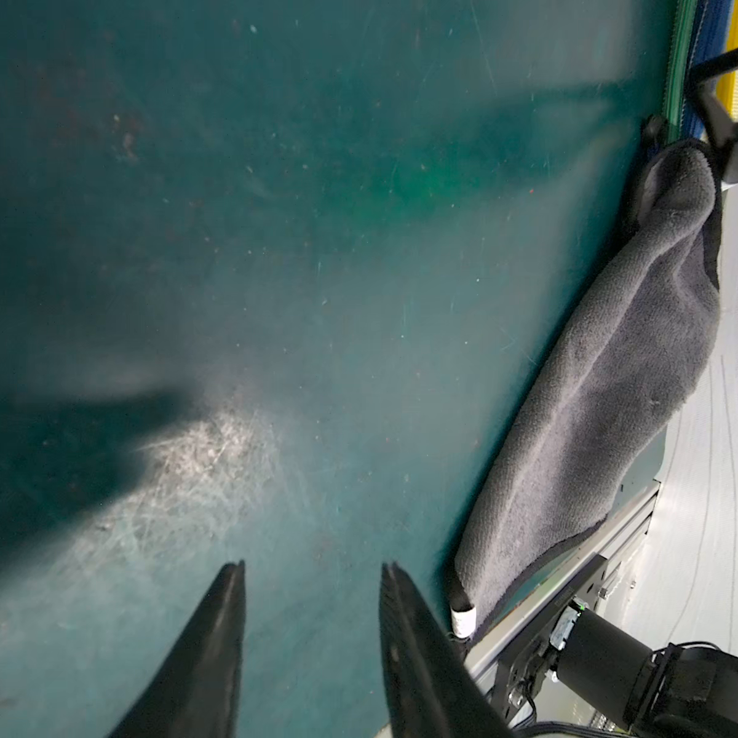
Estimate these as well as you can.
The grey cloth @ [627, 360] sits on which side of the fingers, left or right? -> Right
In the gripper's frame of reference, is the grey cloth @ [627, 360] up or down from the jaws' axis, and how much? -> Down: 1.3 in
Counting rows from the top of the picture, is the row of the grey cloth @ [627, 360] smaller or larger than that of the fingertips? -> Smaller
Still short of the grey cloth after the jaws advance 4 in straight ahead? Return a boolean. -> True
